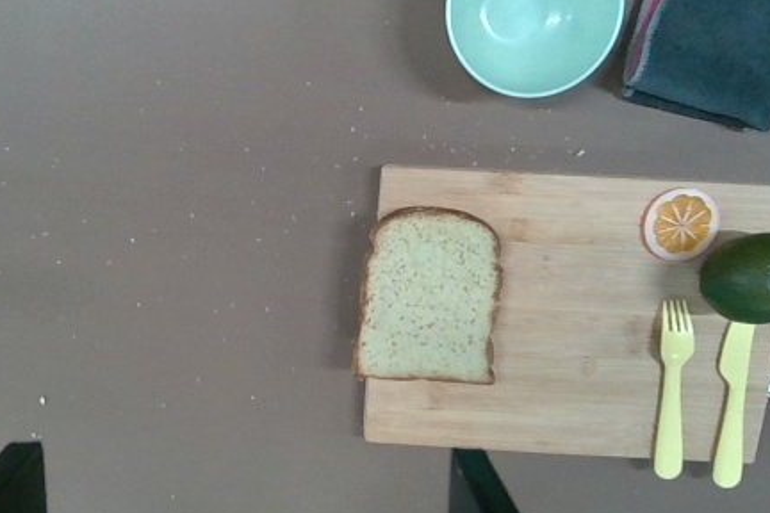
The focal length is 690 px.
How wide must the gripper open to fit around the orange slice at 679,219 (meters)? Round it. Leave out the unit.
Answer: 0.06
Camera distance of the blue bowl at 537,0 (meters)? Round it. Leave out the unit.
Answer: 0.50
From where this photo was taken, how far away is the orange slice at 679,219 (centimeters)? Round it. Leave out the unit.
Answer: 53
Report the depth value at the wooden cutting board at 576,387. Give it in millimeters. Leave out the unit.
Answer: 567
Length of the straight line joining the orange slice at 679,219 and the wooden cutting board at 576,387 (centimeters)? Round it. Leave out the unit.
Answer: 16
